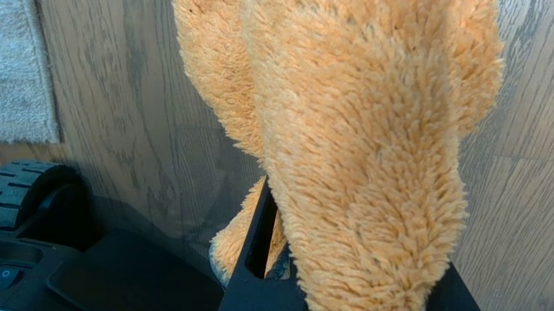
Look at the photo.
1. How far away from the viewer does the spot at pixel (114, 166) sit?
The spot at pixel (114, 166) sits about 51.5 centimeters away.
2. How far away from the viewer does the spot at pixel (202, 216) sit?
The spot at pixel (202, 216) sits about 53.4 centimeters away.
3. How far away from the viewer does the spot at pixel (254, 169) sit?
The spot at pixel (254, 169) sits about 49.4 centimeters away.
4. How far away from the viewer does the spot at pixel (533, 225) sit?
The spot at pixel (533, 225) sits about 48.2 centimeters away.
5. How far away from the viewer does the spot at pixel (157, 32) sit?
The spot at pixel (157, 32) sits about 43.2 centimeters away.
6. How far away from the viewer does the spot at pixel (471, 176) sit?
The spot at pixel (471, 176) sits about 46.1 centimeters away.
